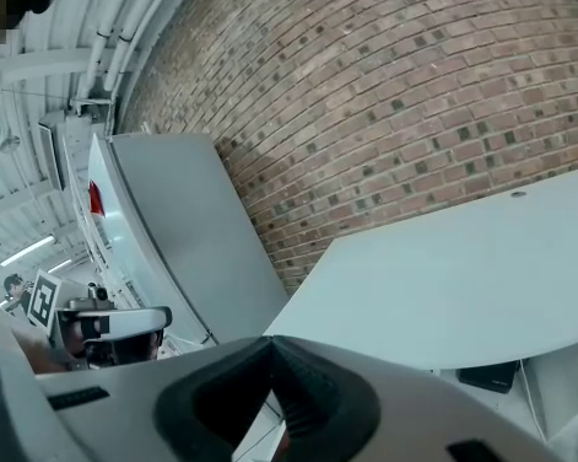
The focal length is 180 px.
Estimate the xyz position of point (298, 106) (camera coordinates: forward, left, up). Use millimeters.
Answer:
(719, -49, 529)

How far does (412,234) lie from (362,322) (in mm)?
394

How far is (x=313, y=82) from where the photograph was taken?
657 millimetres

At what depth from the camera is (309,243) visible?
0.934 m

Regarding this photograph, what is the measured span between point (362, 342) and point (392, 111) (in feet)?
2.422

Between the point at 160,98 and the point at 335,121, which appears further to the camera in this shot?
the point at 160,98

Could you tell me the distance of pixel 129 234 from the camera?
1.627 feet

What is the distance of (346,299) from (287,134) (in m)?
0.710

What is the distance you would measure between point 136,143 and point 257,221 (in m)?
0.695

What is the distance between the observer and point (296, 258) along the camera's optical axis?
3.300ft

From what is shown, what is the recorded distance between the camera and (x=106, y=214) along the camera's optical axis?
562 millimetres

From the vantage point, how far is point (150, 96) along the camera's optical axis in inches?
42.65

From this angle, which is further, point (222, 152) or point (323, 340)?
point (222, 152)

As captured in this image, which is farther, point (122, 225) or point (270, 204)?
point (270, 204)

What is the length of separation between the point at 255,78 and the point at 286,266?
3.225ft

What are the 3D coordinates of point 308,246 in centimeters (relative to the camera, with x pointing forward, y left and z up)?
(94.3, -10.1, -7.8)

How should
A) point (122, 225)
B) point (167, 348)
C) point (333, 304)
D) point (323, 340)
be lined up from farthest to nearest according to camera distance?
point (167, 348) → point (122, 225) → point (333, 304) → point (323, 340)

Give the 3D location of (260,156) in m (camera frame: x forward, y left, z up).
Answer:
(0.885, 0.135, 0.369)

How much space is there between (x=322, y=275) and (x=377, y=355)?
0.341 meters

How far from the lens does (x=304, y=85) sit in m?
0.674

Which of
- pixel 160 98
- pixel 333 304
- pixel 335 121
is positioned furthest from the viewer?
pixel 160 98

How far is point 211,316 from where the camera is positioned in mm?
625

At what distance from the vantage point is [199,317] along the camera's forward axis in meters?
0.584
